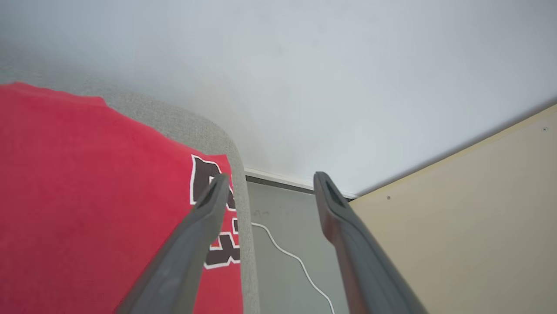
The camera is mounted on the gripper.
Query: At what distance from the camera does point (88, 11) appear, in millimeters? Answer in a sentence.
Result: The camera is separated from point (88, 11) by 266 millimeters.
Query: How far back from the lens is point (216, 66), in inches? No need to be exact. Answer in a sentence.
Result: The range from the camera to point (216, 66) is 14 inches.
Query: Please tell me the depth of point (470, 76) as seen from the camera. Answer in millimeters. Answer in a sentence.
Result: Looking through the camera, point (470, 76) is about 419 millimeters away.
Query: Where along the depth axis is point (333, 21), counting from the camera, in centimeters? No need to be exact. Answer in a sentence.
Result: The estimated depth of point (333, 21) from the camera is 32 centimeters.
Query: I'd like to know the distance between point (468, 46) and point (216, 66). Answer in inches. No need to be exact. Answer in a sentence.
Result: In the real scene, point (468, 46) and point (216, 66) are separated by 18 inches, point to point.
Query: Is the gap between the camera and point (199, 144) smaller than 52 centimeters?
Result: Yep
